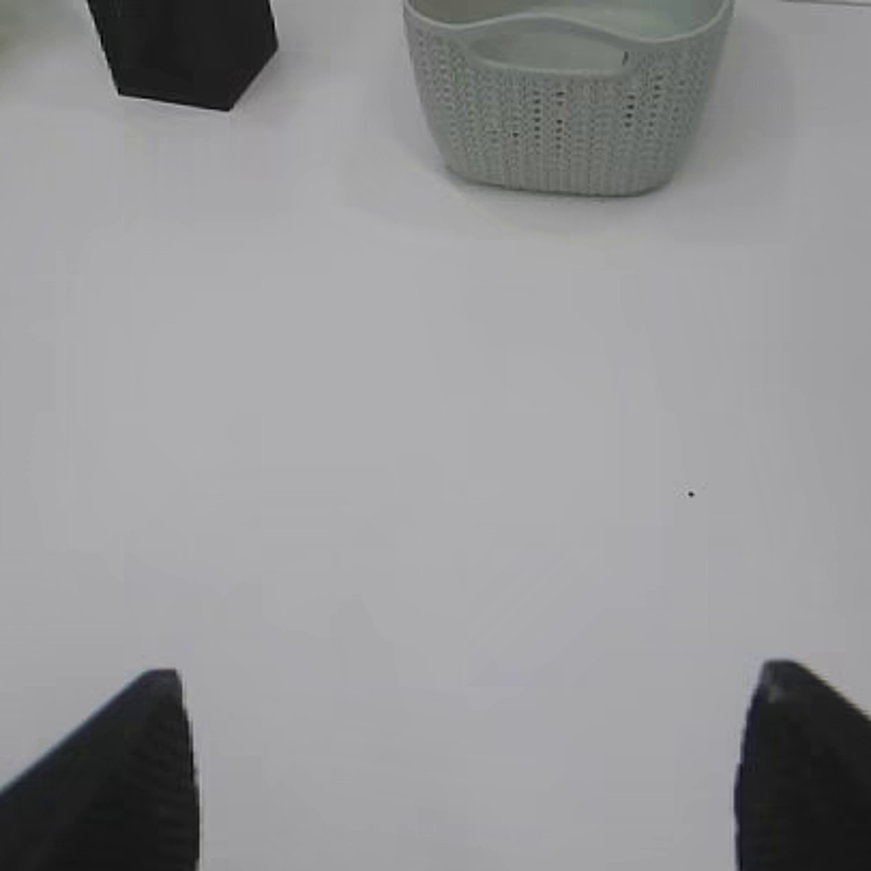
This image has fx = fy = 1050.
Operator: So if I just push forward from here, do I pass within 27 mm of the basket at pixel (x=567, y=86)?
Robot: No
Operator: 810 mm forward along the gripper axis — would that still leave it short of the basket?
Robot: No
